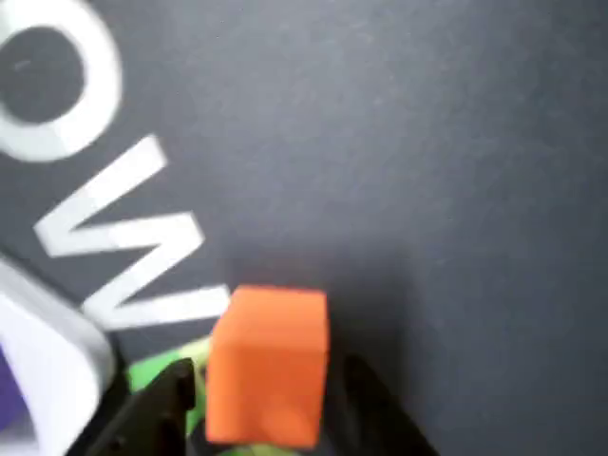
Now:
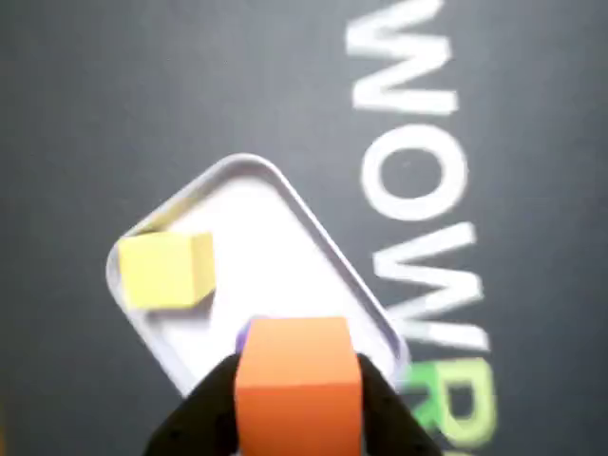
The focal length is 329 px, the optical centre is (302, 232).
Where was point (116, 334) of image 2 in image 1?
out of view
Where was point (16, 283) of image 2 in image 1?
out of view
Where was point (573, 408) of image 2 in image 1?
[445, 296]
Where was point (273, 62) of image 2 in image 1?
out of view
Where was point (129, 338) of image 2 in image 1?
out of view
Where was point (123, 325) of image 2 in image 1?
out of view
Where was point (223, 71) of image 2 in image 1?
out of view
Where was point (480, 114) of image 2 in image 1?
out of view
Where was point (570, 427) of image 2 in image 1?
[447, 323]
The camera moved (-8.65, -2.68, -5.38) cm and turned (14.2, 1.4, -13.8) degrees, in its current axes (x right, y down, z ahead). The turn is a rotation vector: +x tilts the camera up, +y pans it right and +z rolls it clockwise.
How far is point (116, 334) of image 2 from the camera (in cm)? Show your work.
Match in image 1: out of view, so can't triangulate
Depth by eye ≈ 14.9 cm
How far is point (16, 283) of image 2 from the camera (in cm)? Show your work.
Match in image 1: out of view, so can't triangulate
Depth by eye ≈ 14.9 cm
